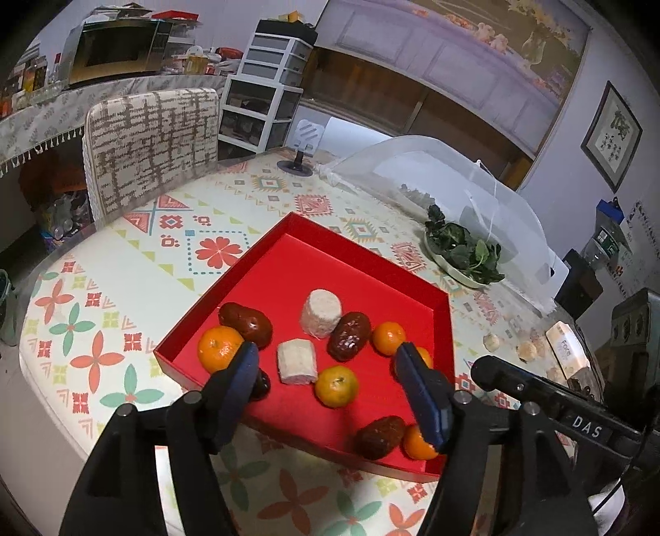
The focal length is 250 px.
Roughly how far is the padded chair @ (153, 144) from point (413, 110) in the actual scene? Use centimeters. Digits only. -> 144.8
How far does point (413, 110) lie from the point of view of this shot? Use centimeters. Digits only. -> 124.3
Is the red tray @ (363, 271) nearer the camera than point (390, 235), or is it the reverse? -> red tray @ (363, 271)
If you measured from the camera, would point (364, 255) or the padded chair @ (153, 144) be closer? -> point (364, 255)
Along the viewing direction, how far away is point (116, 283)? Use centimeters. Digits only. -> 18.2
